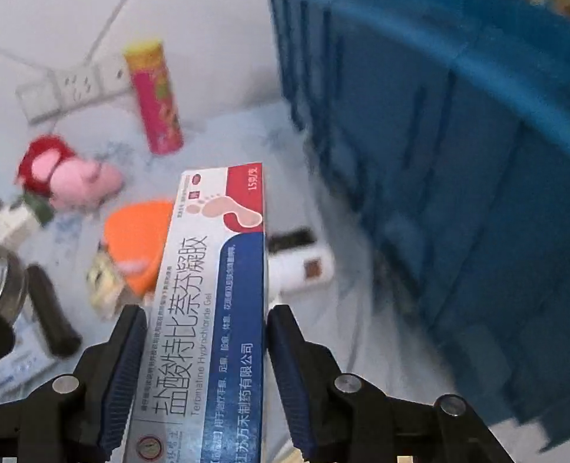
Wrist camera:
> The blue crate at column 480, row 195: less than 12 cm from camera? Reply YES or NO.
NO
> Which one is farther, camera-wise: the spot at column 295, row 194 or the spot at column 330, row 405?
spot at column 295, row 194
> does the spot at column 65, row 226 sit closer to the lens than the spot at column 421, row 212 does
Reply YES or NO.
NO
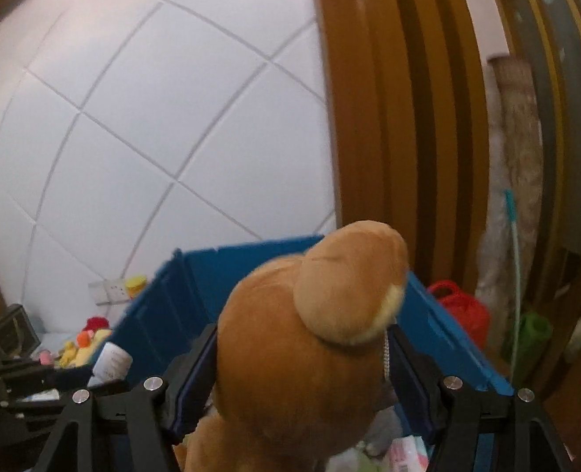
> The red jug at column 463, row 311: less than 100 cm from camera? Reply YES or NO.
YES
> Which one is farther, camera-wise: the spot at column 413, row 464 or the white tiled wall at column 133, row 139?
white tiled wall at column 133, row 139
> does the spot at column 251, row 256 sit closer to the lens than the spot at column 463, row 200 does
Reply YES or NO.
YES
